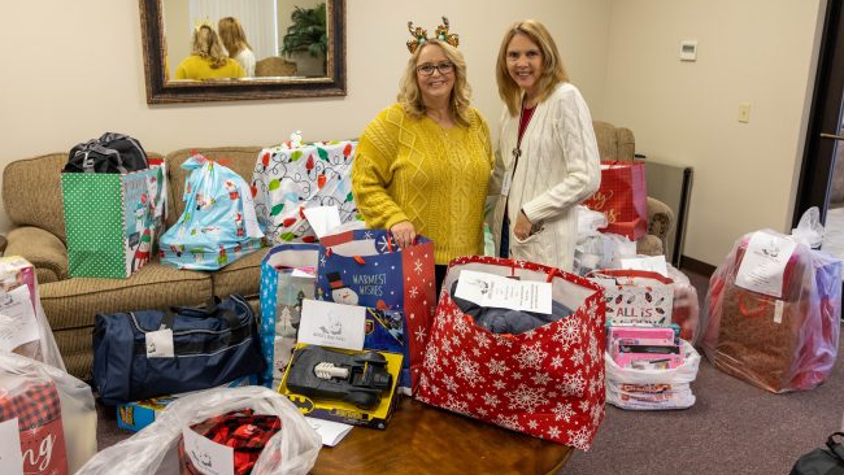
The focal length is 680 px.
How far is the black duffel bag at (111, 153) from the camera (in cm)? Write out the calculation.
Endpoints: (65, 163), (149, 163)
Physical size ≈ 34.6 cm
Size in the image = 149 - 65 = 84 px
Distance = focal length × physical size / size in the image = 680 × 34.6 / 84 = 280.1 cm
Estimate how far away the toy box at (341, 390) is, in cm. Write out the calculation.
Endpoints: (283, 375), (398, 392)
Physical size ≈ 25.4 cm
Size in the image = √((398 - 283)² + (392 - 375)²) = 116 px
Distance = focal length × physical size / size in the image = 680 × 25.4 / 116 = 148.9 cm
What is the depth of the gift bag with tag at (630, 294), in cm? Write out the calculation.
Endpoints: (587, 278), (672, 280)
Physical size ≈ 35.8 cm
Size in the image = √((672 - 587)² + (280 - 278)²) = 85 px
Distance = focal length × physical size / size in the image = 680 × 35.8 / 85 = 286.4 cm
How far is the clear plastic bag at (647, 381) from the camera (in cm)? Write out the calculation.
Endpoints: (605, 375), (697, 375)
Physical size ≈ 36.4 cm
Size in the image = 697 - 605 = 92 px
Distance = focal length × physical size / size in the image = 680 × 36.4 / 92 = 269.0 cm
